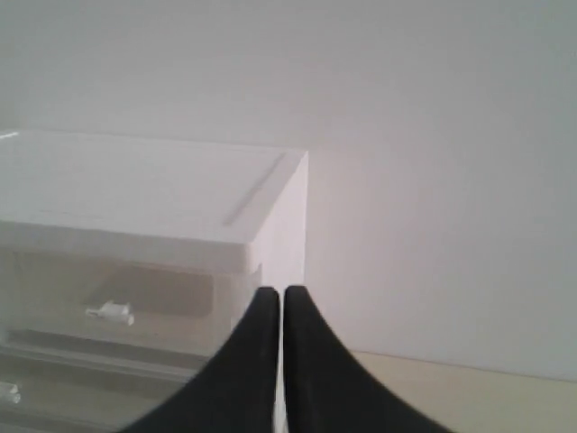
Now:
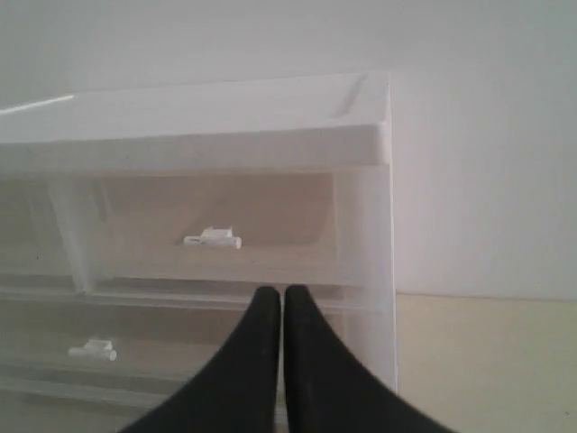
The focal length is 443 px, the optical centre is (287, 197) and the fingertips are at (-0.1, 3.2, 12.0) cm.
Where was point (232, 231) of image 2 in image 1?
[128, 308]
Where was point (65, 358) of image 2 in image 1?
out of view
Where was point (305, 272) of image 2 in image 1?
[189, 345]
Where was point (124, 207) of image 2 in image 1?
[37, 275]
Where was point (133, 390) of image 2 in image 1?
[45, 429]
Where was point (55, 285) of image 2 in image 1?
out of view
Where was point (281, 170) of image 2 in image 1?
[169, 268]
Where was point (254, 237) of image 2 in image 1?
[147, 313]
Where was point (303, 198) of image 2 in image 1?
[190, 286]
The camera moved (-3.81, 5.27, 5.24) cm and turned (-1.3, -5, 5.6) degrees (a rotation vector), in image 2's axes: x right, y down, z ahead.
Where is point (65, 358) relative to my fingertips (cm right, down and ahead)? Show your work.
Same point in image 1: out of view, so can't triangulate
Depth ≈ 30.3 cm
Right of the camera ≈ -15.0 cm
Down from the camera ≈ 10.9 cm
From the fingertips = (right, down, depth) - fingertips = (-15.0, 10.9, 30.3) - (-0.1, 3.2, 12.0) = (-14.9, 7.7, 18.3) cm
Between the fingers? no
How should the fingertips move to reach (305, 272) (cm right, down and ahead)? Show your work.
Same point in image 1: (189, 345)
Lens distortion: small
Corrected for the turn = (189, 345) rotated by (1.3, 5, -5.6) degrees = (243, 339)
Shift in y = 339 - 272 = 67 px
Pixels from centre = 339 - 197 = 142 px
Depth = (focal length × move down - pixels from centre × move ahead) / shift = (443 × 5.27 - 142 × 5.24) / 67 = (2334.61 - 744.08) / 67 = 1590.53 / 67 = 23.7 cm
Right of the camera = (x - centre x) × depth / focal length = (305 - 287) × 23.7 / 443 = 1.0 cm
Down from the camera = (y - centre y) × depth / focal length = (272 - 197) × 23.7 / 443 = 4.0 cm
From the fingertips = (right, down, depth) - fingertips = (1.0, 4.0, 23.7) - (-0.1, 3.2, 12.0) = (1.1, 0.8, 11.7) cm
Between the fingers? no
